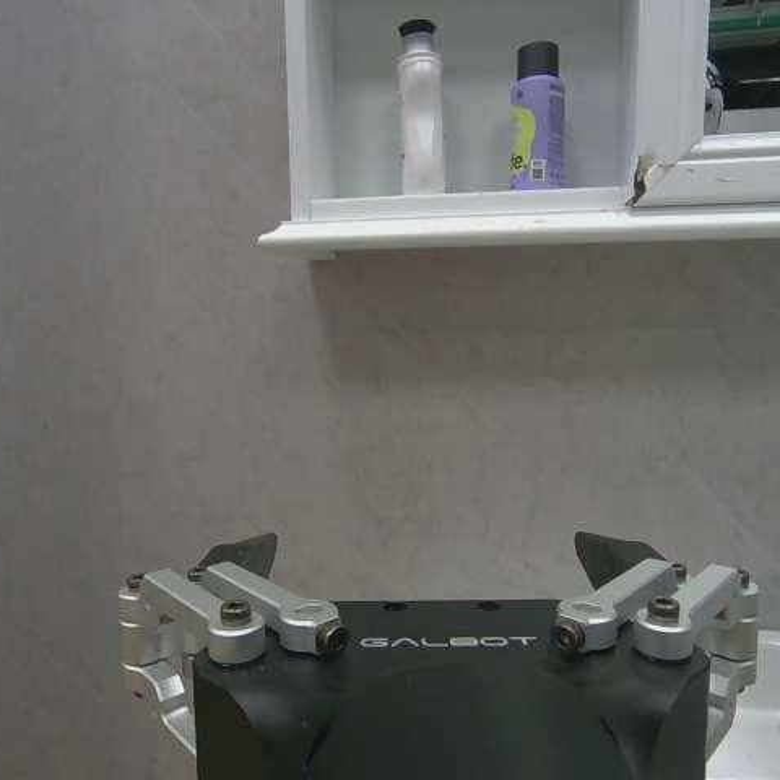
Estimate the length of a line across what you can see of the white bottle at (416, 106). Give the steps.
Physical size: about 3.3 cm
Opposite edges: (401, 107), (440, 106)
Size in pixels = sqrt((440 - 401)^2 + (107 - 106)^2) = 39 px
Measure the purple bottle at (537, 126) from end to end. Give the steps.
Physical size: about 11.4 cm
Opposite edges: (537, 43), (537, 187)
Size in pixels = 187 - 43 = 144 px
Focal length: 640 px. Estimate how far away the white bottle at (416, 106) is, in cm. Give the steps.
Distance from the camera = focal length * physical size / size in pixels = 640 * 3.3 / 39 = 54.2 cm
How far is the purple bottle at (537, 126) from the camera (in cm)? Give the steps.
Distance from the camera = focal length * physical size / size in pixels = 640 * 11.4 / 144 = 50.7 cm
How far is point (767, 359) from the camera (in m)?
0.568
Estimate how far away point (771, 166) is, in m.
0.447
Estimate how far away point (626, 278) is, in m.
0.579
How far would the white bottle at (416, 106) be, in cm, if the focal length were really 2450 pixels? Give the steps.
Distance from the camera = focal length * physical size / size in pixels = 2450 * 3.3 / 39 = 207.3 cm
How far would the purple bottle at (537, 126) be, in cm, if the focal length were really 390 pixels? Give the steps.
Distance from the camera = focal length * physical size / size in pixels = 390 * 11.4 / 144 = 30.9 cm
